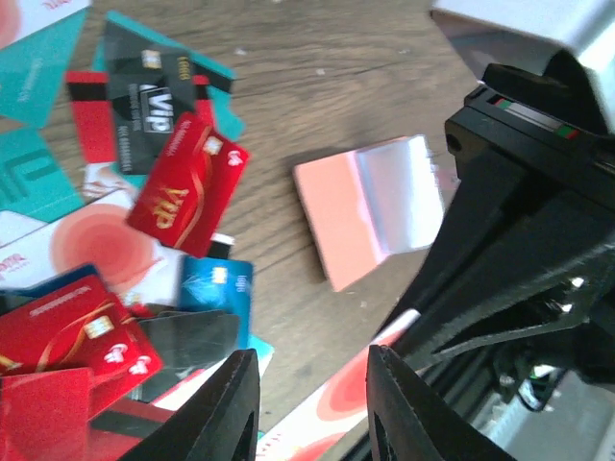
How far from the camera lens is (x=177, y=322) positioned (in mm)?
232

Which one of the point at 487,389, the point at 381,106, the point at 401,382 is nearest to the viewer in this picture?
the point at 401,382

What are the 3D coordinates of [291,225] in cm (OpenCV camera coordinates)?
(-1.6, -0.7, 30.0)

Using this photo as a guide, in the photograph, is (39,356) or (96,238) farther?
(96,238)

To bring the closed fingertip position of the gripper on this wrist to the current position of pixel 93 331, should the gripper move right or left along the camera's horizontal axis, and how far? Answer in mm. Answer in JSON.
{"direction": "left", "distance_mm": 120}

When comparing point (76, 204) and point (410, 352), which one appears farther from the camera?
point (76, 204)

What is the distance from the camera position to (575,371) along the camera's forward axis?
0.45 meters

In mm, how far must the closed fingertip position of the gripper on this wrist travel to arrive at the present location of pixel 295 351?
209

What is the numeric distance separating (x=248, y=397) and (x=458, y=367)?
15.65 inches

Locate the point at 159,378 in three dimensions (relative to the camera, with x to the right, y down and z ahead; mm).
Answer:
(-91, 87, 224)

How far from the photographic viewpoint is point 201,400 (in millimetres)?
66

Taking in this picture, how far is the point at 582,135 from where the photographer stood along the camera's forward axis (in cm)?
11.4

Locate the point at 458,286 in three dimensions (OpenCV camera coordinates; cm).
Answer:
(4.6, 1.6, 11.7)

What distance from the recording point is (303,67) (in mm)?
315

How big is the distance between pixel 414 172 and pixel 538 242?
21.8cm

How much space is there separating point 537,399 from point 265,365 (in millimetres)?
434

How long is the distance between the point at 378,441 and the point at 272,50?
0.29m

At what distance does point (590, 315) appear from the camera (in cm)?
13.8

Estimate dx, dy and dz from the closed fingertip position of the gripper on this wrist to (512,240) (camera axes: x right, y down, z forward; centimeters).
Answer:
(5.9, -3.3, 1.6)

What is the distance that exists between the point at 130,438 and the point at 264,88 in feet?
0.83

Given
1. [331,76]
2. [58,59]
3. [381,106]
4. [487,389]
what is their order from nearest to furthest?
[58,59], [331,76], [381,106], [487,389]

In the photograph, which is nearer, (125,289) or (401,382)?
(401,382)

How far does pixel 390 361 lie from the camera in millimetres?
83

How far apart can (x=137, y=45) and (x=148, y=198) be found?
0.322 feet

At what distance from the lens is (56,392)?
0.617 feet

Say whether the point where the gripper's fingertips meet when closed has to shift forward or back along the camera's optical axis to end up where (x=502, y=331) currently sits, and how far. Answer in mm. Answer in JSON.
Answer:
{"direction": "forward", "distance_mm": 41}

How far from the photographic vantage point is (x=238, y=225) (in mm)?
273
